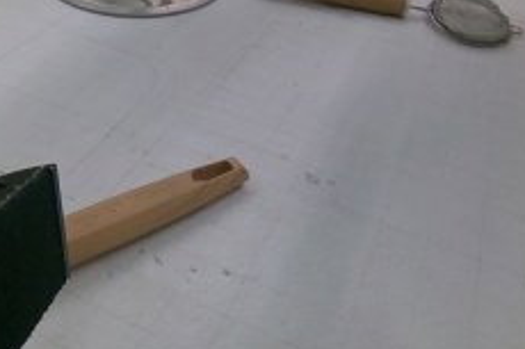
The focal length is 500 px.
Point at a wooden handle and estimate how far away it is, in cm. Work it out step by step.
Location: (154, 208)
Opposite edges: (143, 185), (162, 227)
Size in the image = sqrt((162 - 143)^2 + (227 - 185)^2) = 46 px
Actual size: about 2.1 cm
Depth = focal length * actual size / size in the image = 500 * 2.1 / 46 = 22.8 cm
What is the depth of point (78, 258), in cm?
20.2
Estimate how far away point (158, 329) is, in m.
0.20
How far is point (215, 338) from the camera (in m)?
0.19
